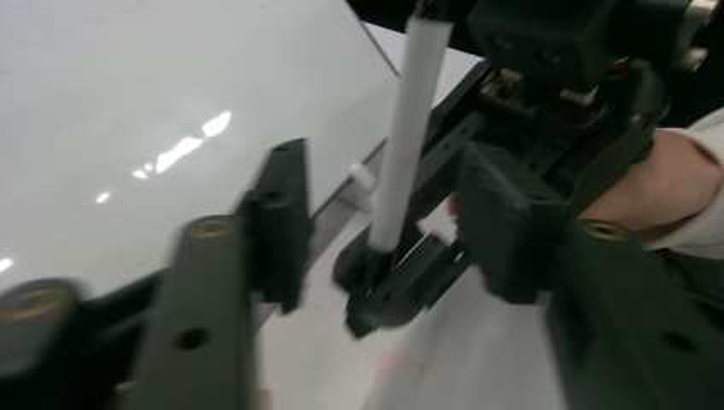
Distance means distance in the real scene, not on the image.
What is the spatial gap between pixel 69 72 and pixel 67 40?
0.018 meters

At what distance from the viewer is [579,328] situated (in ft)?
0.225

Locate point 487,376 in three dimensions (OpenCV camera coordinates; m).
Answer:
(0.070, 0.096, 0.207)

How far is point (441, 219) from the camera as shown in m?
0.285

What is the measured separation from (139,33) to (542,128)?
21.1cm

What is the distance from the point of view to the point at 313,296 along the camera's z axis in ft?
0.768

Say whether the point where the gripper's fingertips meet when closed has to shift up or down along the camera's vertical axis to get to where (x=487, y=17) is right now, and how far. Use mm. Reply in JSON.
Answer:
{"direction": "up", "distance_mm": 66}

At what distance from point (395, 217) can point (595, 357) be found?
80 millimetres

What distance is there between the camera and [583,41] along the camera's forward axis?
118mm

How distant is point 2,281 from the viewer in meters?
0.143

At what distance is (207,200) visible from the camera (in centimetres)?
19.9

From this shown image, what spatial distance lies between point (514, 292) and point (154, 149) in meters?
0.182

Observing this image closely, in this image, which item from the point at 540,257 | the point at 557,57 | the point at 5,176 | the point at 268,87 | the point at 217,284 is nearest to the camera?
the point at 217,284

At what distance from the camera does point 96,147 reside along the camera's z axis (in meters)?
0.174

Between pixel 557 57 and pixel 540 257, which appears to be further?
pixel 557 57

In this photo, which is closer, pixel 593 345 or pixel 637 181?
pixel 593 345

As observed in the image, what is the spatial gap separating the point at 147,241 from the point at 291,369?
10.0 centimetres

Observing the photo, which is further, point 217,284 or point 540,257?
point 540,257

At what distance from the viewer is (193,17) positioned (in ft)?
0.725

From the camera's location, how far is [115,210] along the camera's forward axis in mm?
172

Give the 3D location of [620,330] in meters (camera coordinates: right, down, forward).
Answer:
(0.039, 0.019, 0.055)

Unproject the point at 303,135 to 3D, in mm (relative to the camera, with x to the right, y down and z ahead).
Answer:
(-39, -46, 248)

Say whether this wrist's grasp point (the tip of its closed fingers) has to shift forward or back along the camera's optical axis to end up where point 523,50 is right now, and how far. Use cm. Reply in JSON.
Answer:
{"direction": "forward", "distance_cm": 3.1}

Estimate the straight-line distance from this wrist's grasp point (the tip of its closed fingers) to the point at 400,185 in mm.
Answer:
22

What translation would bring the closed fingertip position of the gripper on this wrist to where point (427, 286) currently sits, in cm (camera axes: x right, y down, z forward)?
(2.0, 3.5, 3.1)

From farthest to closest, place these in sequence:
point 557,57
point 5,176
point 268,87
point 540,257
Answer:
1. point 268,87
2. point 5,176
3. point 557,57
4. point 540,257

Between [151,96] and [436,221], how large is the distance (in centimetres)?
20.3
